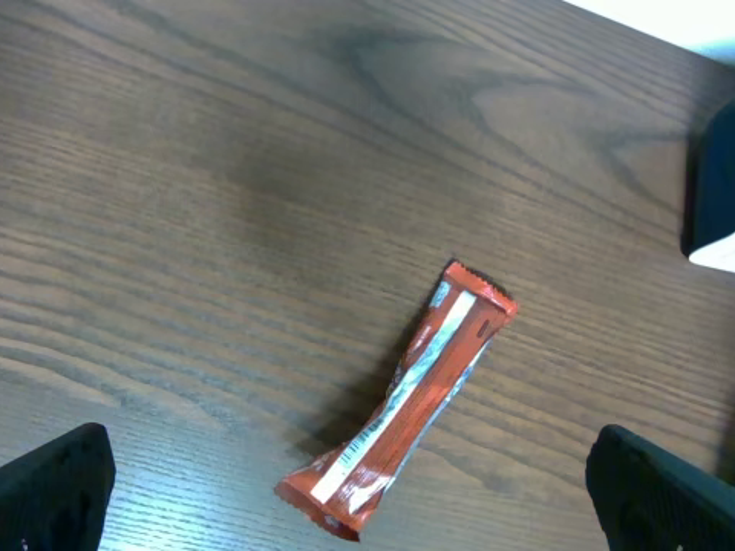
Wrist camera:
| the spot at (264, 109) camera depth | 311 millimeters |
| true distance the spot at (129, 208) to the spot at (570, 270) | 286 millimeters |
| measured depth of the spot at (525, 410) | 322 millimeters |
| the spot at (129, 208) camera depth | 285 millimeters |
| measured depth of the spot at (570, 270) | 344 millimeters |
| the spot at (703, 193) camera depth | 356 millimeters |
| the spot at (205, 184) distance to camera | 297 millimeters |
